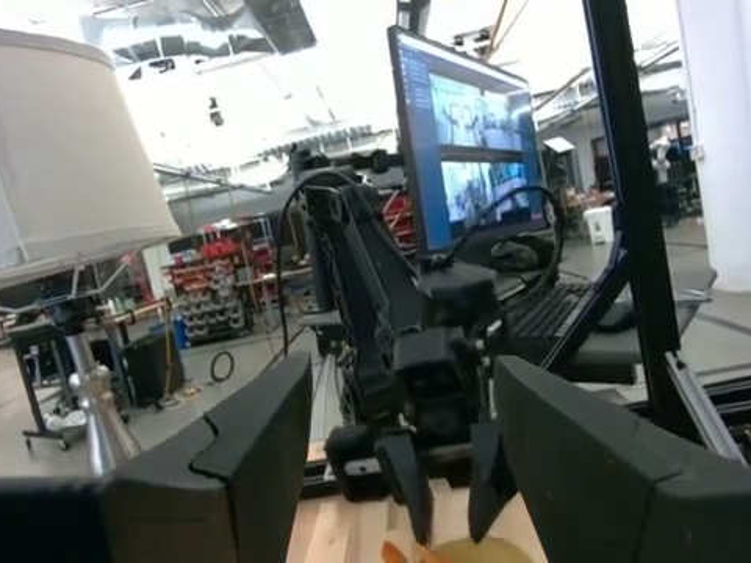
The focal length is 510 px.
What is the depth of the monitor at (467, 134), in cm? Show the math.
Real size ≈ 38.8 cm
Endpoints: (458, 54), (480, 235)
Apparent size = sqrt((480 - 458)^2 + (235 - 54)^2) = 182 px
Distance from the camera = focal length * real size / apparent size = 510 * 38.8 / 182 = 108.7 cm
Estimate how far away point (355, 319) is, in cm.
62.6
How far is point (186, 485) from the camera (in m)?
0.055
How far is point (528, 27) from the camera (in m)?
4.434
